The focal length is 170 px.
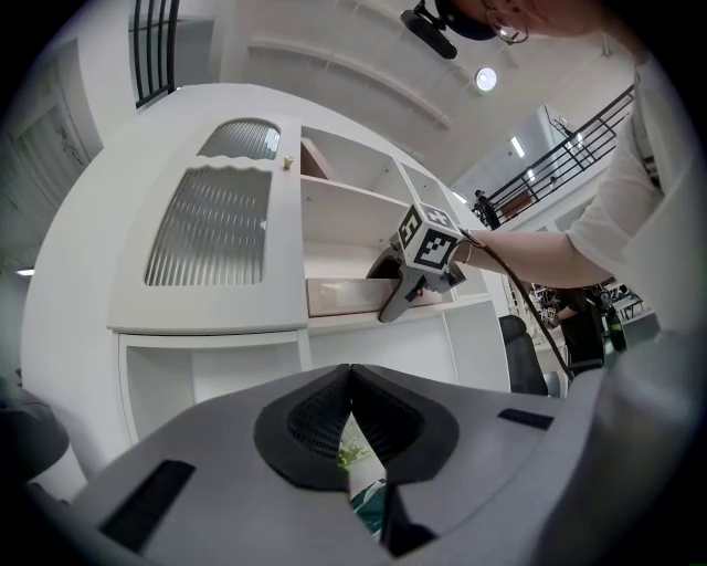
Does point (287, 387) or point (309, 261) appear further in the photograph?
point (309, 261)

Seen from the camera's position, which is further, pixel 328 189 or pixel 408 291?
pixel 328 189

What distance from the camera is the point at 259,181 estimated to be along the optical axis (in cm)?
25.5

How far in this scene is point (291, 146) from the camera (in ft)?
1.057

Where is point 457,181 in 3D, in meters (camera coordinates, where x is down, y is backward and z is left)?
(-3.244, -4.359, -3.340)

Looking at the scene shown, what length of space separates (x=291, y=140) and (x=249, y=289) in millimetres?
391

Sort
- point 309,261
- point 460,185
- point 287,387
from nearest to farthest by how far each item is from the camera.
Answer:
1. point 287,387
2. point 309,261
3. point 460,185

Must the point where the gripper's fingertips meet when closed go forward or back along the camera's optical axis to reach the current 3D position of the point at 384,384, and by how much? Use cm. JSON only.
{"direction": "back", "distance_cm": 3.1}

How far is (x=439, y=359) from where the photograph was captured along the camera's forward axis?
61.0 cm

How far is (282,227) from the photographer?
242mm

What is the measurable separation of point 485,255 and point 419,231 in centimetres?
13.2

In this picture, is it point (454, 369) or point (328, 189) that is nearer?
point (328, 189)

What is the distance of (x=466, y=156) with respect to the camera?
3.592 metres

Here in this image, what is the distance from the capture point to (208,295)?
16.5 centimetres

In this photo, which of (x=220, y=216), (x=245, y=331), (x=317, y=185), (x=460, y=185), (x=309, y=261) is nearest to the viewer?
(x=245, y=331)

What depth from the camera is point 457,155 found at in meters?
3.654

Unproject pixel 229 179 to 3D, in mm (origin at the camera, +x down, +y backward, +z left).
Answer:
(-187, -231, 225)

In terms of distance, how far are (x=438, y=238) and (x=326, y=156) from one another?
1.833 feet

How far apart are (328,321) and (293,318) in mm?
53

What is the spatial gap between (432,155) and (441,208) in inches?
193.10

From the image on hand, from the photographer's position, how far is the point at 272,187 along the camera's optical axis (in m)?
0.259

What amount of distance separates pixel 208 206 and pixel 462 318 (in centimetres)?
86.6

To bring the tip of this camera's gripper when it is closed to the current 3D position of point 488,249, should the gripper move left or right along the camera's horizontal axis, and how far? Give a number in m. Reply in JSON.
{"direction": "right", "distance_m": 0.195}

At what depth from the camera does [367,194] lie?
0.386 m

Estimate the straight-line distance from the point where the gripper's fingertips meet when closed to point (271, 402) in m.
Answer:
0.067

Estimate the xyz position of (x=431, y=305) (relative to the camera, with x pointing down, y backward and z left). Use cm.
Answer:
(5.1, -35.1, -17.3)

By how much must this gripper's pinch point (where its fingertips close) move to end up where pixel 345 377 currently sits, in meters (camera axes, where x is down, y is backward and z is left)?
(0.006, 0.013, 0.013)
